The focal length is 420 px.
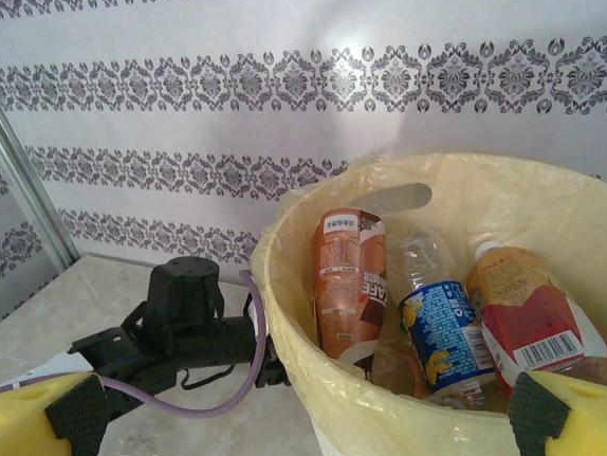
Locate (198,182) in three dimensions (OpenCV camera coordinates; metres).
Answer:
(-0.163, -0.070, 0.647)

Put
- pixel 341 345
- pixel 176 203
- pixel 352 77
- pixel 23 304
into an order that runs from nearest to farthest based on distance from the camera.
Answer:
pixel 341 345 < pixel 352 77 < pixel 176 203 < pixel 23 304

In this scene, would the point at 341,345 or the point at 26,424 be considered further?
the point at 341,345

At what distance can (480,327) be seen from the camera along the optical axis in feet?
1.026

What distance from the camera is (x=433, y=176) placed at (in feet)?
1.258

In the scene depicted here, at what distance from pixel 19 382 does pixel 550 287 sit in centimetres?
42.3

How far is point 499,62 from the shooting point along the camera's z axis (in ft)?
1.331

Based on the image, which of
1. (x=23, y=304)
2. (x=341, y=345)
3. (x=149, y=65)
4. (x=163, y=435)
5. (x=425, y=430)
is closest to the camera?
(x=425, y=430)

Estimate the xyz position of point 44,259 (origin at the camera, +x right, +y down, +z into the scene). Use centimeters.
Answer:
(-53.3, 6.6, 85.4)

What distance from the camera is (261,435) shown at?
1.602 feet

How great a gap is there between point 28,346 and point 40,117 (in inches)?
14.82

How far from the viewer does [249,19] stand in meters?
0.476

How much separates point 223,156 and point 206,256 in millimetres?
214

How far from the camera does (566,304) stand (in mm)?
261

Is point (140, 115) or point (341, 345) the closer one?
point (341, 345)

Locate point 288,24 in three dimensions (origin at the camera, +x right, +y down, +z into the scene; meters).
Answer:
(-0.017, -0.225, 0.464)

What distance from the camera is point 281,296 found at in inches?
10.30

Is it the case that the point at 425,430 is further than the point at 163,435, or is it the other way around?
the point at 163,435

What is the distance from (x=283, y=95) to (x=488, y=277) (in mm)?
324

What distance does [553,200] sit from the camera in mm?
335

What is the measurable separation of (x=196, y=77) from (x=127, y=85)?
0.396 feet

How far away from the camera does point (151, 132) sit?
2.054 feet

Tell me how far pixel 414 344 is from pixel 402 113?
0.853ft
